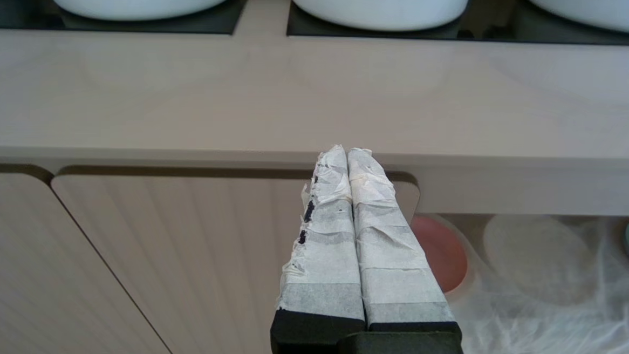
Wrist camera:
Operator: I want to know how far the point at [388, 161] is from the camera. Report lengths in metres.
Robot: It's roughly 0.361 metres from the lens.
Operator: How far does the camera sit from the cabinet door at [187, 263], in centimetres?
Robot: Roughly 49.4 centimetres.
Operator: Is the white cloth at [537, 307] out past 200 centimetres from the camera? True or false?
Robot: false
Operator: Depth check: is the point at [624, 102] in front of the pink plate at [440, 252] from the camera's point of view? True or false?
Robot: true
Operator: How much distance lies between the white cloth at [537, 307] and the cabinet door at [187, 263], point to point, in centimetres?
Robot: ~68.5 centimetres
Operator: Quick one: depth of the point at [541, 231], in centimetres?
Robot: 83.0 centimetres.
